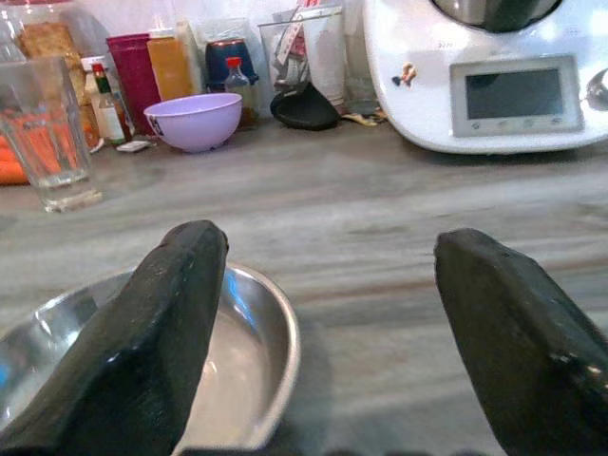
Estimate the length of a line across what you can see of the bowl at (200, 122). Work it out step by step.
Physical size ≈ 11.5 cm
Opposite edges: (155, 131), (239, 116)
Size in the image = √((239 - 155)² + (131 - 116)²) = 85 px
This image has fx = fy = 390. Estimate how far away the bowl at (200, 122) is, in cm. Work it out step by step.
Distance = focal length · physical size / size in the image = 390 · 11.5 / 85 = 52.8 cm
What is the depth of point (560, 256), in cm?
24.9
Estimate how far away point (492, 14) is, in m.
0.397
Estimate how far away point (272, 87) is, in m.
0.637
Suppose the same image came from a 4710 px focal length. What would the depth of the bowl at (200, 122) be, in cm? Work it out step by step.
Distance = focal length · physical size / size in the image = 4710 · 11.5 / 85 = 637.2 cm
